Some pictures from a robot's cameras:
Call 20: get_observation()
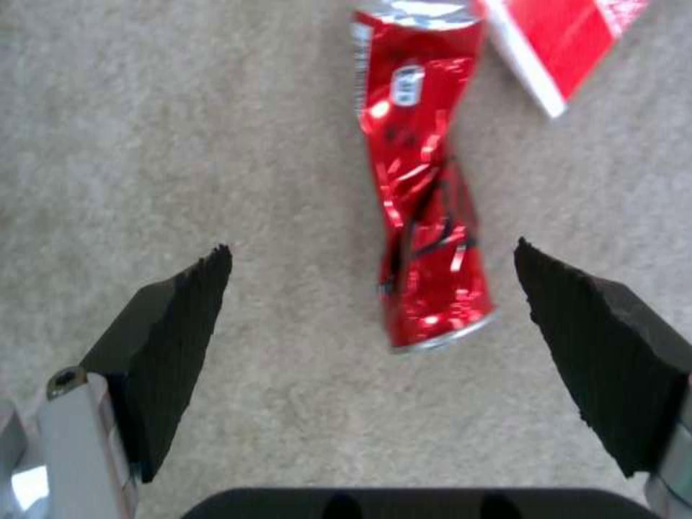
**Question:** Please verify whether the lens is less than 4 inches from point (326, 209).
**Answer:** No

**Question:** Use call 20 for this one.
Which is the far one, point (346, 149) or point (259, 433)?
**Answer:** Point (259, 433)

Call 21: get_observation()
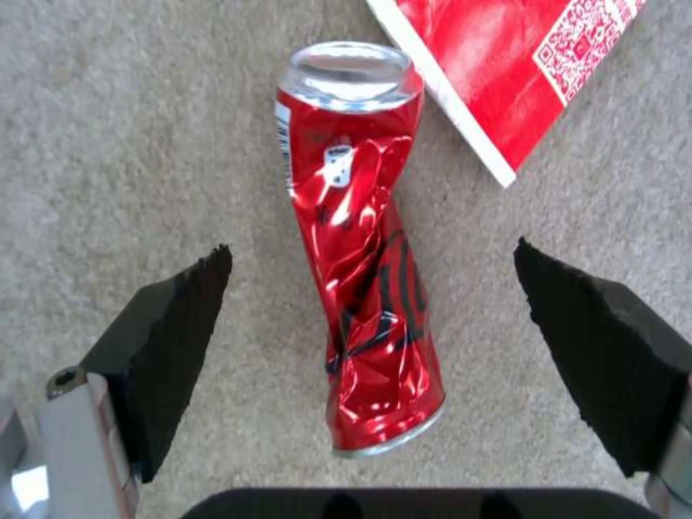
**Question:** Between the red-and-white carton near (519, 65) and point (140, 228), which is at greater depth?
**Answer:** Point (140, 228)

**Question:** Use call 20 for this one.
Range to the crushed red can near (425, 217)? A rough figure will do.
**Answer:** 6 inches

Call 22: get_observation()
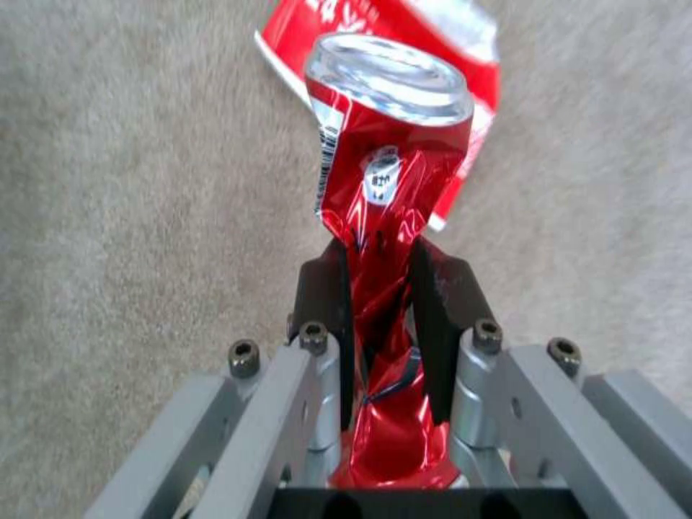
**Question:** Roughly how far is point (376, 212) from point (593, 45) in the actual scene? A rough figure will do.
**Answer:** 11 inches

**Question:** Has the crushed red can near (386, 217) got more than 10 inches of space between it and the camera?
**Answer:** No

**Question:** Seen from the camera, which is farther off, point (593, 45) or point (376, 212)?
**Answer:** Point (593, 45)

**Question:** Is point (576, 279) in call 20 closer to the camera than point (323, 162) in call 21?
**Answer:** Yes

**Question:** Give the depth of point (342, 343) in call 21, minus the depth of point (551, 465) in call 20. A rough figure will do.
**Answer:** -3 inches

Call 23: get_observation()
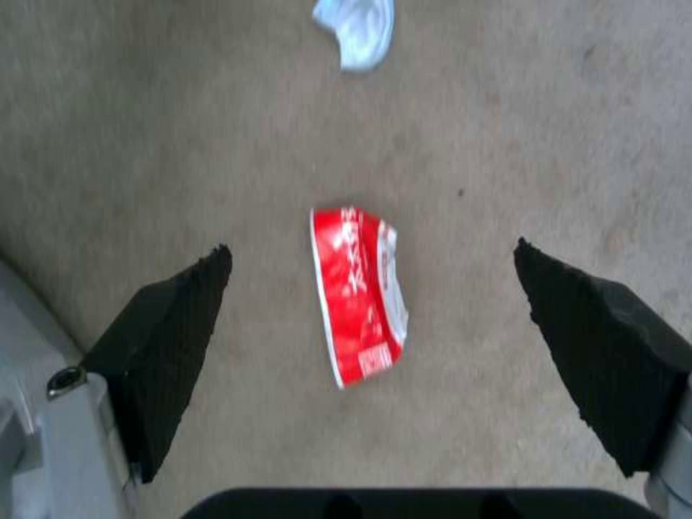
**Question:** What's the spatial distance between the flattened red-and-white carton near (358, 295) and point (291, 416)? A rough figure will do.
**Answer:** 6 inches

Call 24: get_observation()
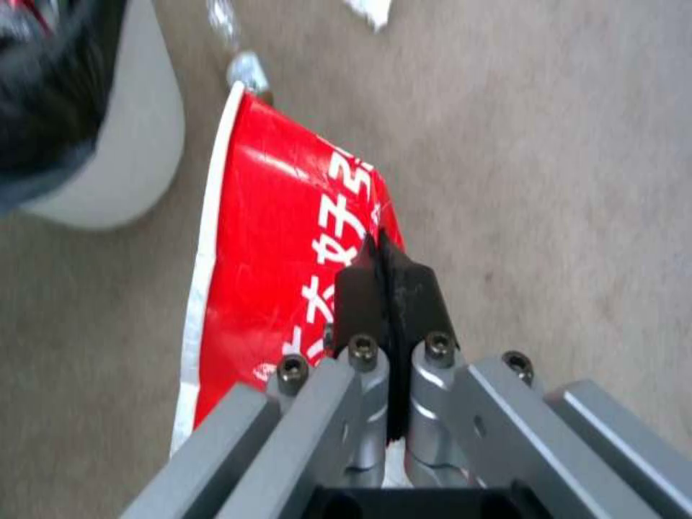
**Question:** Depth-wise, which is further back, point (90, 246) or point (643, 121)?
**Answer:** Point (643, 121)

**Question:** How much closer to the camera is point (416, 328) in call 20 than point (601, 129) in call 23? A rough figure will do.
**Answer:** 13 inches

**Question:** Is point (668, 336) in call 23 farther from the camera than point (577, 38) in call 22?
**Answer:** No

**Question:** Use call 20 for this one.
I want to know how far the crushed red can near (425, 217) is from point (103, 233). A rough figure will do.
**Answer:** 7 inches

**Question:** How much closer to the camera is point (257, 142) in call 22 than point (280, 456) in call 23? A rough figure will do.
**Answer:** 7 inches

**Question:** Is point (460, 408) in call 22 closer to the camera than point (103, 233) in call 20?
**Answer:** Yes

